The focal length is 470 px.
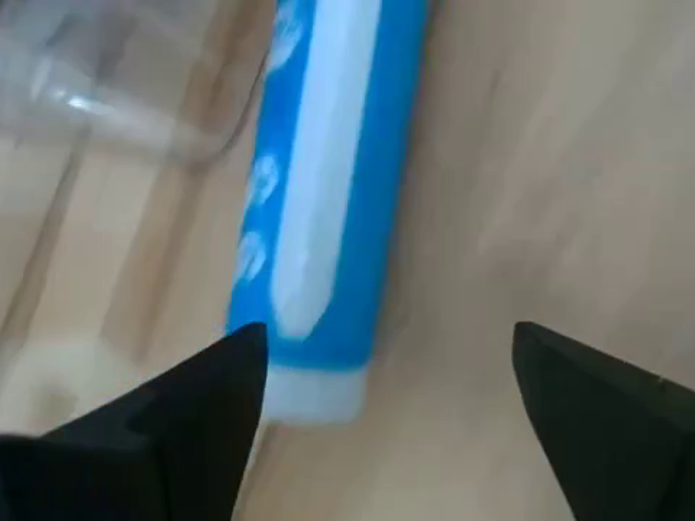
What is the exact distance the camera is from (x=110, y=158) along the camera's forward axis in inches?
8.49

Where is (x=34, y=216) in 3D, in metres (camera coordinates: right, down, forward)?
(-0.154, -0.022, 0.229)

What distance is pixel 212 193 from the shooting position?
197 mm

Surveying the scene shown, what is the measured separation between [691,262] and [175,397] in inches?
5.91

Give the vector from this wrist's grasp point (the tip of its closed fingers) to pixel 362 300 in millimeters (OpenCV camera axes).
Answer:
(-7, -9, 26)

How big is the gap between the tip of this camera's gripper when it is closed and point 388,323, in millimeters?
61

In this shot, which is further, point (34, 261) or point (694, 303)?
point (34, 261)

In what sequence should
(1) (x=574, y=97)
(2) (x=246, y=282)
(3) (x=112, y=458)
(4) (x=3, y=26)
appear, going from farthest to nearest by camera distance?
(4) (x=3, y=26) > (1) (x=574, y=97) > (2) (x=246, y=282) > (3) (x=112, y=458)

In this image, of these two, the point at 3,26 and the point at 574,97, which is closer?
the point at 574,97

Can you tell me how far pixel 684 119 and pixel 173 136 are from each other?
0.191 m

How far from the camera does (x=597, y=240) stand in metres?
0.150

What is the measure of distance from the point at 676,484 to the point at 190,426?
0.217ft

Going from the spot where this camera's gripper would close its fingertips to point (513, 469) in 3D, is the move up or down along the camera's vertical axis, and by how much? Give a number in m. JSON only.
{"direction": "down", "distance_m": 0.050}

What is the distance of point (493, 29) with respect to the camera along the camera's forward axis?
0.164 meters

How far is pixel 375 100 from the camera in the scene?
0.132m

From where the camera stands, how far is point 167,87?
207 mm

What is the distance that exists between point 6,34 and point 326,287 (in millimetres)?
239

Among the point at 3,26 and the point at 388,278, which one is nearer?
the point at 388,278

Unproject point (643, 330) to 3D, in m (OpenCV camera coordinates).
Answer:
(0.092, 0.022, 0.144)

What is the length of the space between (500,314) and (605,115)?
0.241 ft

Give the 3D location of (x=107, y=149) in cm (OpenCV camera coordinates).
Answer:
(-11.1, -5.1, 21.7)

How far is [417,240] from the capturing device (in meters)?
0.168

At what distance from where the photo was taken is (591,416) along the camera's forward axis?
0.078m

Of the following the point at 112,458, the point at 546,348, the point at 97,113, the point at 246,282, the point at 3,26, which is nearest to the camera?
the point at 112,458

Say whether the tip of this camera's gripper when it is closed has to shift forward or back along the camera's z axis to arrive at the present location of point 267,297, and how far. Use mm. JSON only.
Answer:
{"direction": "forward", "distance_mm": 19}

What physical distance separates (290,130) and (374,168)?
2.6 cm

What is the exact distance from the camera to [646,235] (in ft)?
0.477
